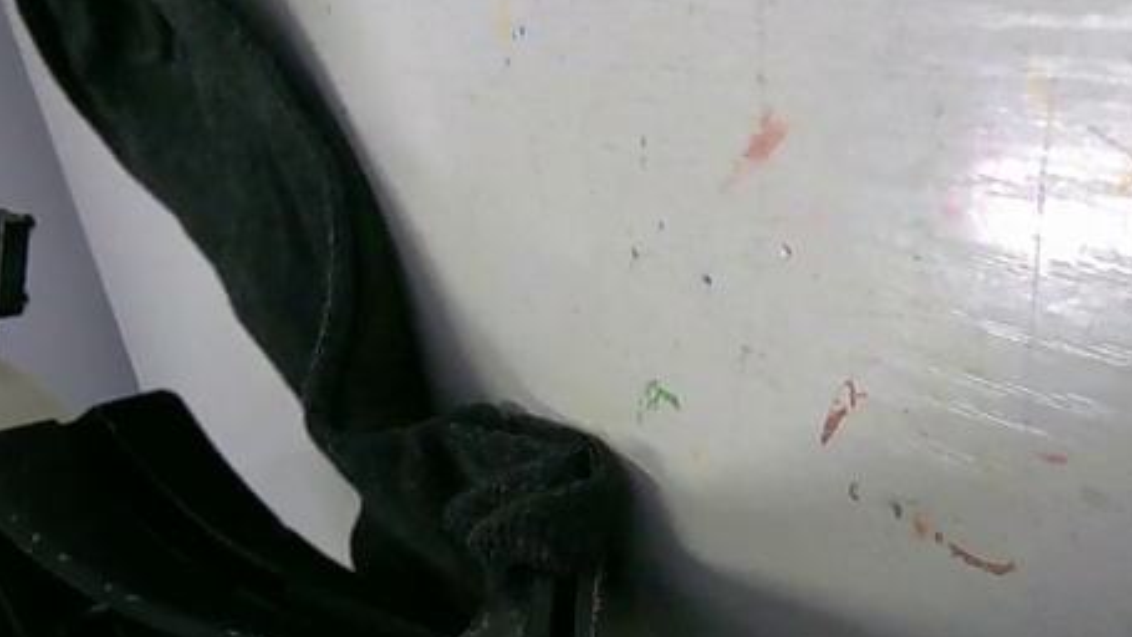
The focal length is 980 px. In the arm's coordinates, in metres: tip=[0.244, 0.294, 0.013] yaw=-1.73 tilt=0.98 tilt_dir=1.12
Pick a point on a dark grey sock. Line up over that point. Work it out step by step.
Dark grey sock: at (476, 491)
Going straight down, the gripper lands at: (602, 556)
Error right in the picture ≈ -0.015 m
Error up in the picture ≈ 0.009 m
Picture right, in the arm's axes = (cos(yaw), sin(yaw)) = (cos(-1.73), sin(-1.73)) = (-0.159, -0.987)
Picture up, in the arm's axes = (-sin(yaw), cos(yaw)) = (0.987, -0.159)
Move = error right * picture right + error up * picture up = -0.015 * (-0.159, -0.987) + 0.009 * (0.987, -0.159) = (0.011, 0.013) m
Target = tip + move = (0.244, 0.294) + (0.011, 0.013) = (0.255, 0.307) m
Length of the move = sqrt(0.011^2 + 0.013^2) = 0.017 m
Already lined up (within 0.02 m)? 0.017 < 0.02, so yes
